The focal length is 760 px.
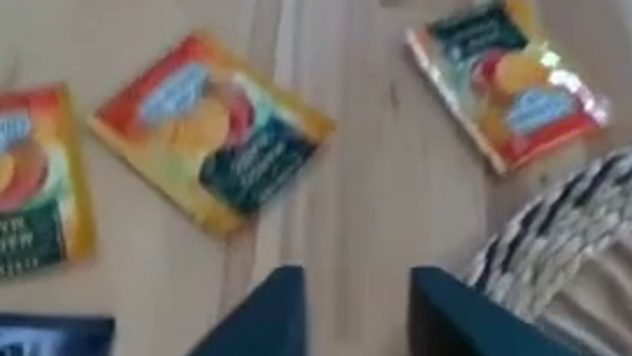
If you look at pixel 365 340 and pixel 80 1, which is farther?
pixel 80 1

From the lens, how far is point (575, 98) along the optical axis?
324 millimetres

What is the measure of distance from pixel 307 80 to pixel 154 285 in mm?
107

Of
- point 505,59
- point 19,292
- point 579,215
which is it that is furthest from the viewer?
point 505,59

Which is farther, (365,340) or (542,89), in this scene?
(542,89)

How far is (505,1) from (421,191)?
110 millimetres

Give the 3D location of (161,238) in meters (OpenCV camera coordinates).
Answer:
(-0.056, 0.022, 0.274)

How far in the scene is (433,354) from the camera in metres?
0.093

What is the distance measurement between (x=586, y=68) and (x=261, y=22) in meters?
0.145

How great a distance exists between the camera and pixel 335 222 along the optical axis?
285 millimetres

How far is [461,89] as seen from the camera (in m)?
0.319

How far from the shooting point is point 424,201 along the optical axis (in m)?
0.294

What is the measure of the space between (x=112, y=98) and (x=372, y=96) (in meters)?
0.106

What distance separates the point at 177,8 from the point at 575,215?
0.607 ft

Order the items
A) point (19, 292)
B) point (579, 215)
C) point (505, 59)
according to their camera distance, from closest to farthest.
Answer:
point (19, 292) < point (579, 215) < point (505, 59)

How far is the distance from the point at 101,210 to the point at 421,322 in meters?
0.200

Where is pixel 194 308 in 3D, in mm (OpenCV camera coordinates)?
(-42, 45, 262)

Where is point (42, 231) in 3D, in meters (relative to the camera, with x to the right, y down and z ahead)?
(-0.097, 0.019, 0.266)

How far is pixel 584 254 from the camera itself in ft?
0.939

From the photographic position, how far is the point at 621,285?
11.12 inches

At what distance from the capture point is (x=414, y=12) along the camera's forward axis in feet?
1.112

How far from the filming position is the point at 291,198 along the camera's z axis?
0.944 feet
